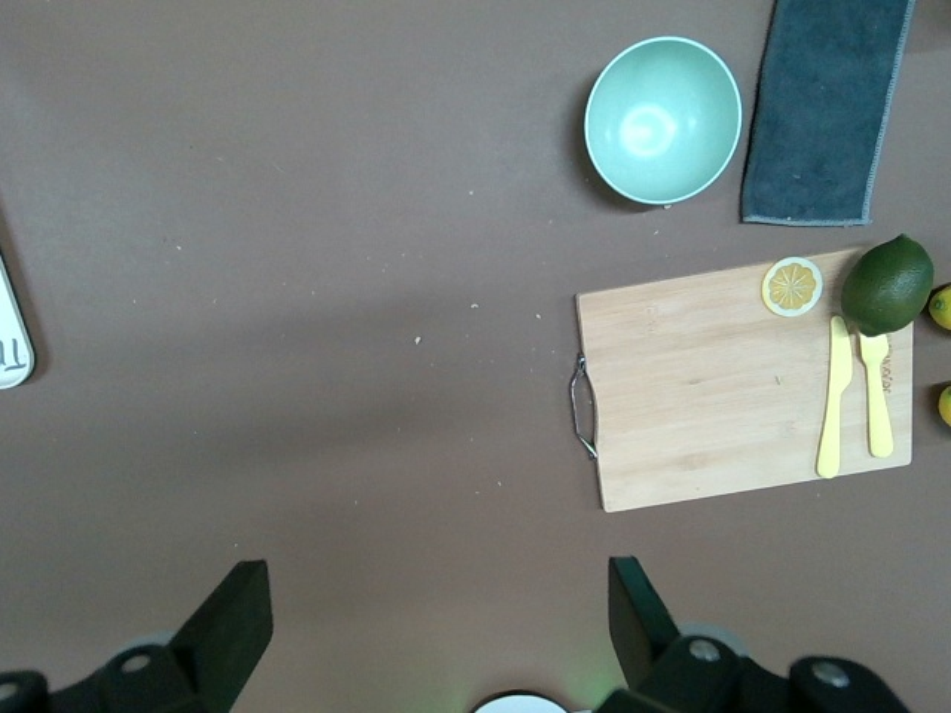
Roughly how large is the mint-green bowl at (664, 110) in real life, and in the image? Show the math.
Physical size ≈ 13.6 cm
Edges: (662, 37), (662, 204)
Size in the image = 204 − 37 = 167 px
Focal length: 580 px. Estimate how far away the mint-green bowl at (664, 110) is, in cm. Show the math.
Depth = focal length × physical size ÷ size in the image = 580 × 13.6 ÷ 167 = 47.2 cm
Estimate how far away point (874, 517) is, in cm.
62.9
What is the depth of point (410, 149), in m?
0.538
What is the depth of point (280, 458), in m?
0.609
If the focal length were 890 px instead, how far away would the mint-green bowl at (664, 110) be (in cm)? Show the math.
Depth = focal length × physical size ÷ size in the image = 890 × 13.6 ÷ 167 = 72.5 cm
